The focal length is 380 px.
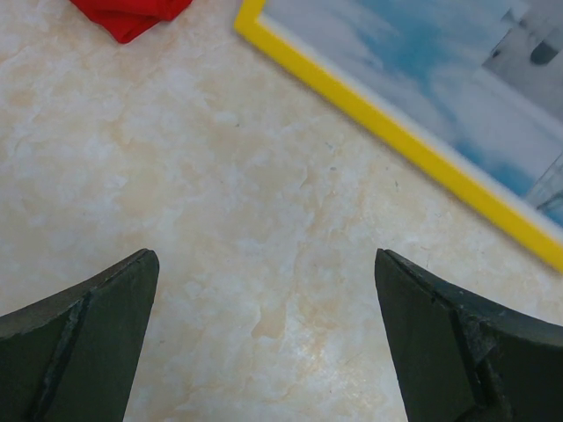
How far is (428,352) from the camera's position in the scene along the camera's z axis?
0.102m

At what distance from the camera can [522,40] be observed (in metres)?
0.327

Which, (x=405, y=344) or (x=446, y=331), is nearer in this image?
(x=446, y=331)

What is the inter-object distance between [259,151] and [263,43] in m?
0.120

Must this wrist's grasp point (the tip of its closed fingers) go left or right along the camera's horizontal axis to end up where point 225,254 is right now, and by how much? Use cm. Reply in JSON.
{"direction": "left", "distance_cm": 4.8}

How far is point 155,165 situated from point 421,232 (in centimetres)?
27.8

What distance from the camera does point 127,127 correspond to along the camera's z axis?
38.3cm

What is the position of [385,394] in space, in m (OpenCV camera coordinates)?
(0.096, 0.169, 0.353)

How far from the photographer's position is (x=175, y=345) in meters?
0.342

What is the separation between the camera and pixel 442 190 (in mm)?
406

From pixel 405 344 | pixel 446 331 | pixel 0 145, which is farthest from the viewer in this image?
pixel 0 145

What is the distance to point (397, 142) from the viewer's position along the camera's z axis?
1.310 ft

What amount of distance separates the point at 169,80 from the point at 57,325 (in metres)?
0.369

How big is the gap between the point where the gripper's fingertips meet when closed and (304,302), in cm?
22.7

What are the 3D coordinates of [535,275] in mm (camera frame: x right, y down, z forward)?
(259, 66, 396)

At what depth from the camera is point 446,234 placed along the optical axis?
1.296ft

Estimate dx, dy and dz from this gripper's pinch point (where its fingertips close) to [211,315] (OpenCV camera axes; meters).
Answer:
(-0.059, 0.078, 0.202)

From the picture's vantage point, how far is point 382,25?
0.363 m

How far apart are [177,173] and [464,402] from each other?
0.338 m

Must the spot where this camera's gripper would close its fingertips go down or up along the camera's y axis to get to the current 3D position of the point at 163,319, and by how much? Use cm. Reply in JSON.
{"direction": "down", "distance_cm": 8.1}

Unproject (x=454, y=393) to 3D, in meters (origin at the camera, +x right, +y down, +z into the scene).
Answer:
(0.040, 0.042, 0.089)

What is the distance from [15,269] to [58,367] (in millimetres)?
331

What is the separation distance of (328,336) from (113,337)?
0.282 meters

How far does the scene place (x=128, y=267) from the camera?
11.9cm

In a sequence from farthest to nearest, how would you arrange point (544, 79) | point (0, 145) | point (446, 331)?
point (0, 145) → point (544, 79) → point (446, 331)

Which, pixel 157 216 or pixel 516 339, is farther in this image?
pixel 157 216

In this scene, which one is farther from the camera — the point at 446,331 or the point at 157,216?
the point at 157,216
